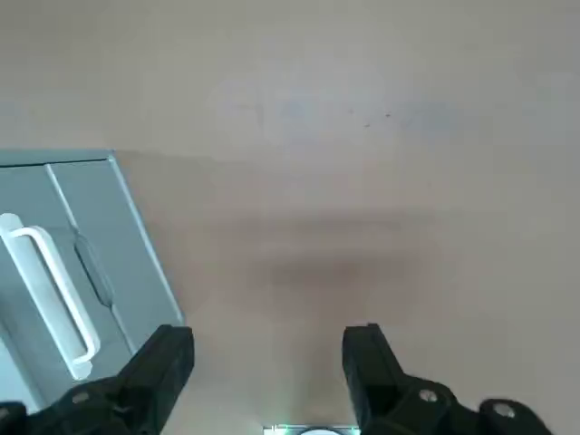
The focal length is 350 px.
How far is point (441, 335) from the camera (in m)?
0.653
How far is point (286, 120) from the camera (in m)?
0.588
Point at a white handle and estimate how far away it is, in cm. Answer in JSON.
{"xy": [49, 305], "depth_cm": 39.0}
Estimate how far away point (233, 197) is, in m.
0.617
